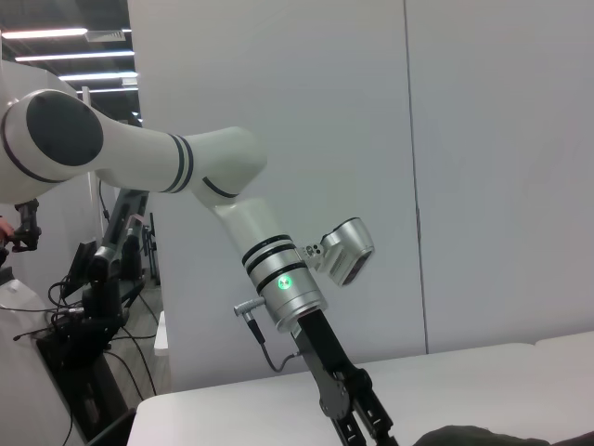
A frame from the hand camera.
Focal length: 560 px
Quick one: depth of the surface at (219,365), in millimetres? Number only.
864
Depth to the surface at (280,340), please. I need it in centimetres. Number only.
87.6
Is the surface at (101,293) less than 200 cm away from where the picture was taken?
yes
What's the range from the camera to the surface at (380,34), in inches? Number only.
33.0
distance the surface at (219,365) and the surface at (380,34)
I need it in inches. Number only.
21.8
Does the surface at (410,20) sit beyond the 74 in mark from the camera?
no
